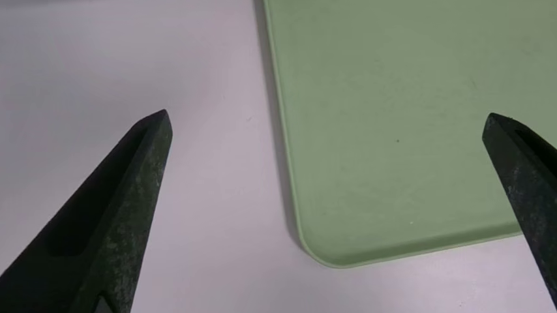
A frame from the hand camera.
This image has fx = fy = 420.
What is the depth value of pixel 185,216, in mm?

318 mm, roughly.

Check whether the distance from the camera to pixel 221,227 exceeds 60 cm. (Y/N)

N

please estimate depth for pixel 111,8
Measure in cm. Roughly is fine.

Its depth is about 32 cm.

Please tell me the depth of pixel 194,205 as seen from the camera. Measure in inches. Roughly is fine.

Depth: 13 in.

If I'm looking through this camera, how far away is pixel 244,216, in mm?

Somewhere near 321 mm.

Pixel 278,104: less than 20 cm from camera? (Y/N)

N

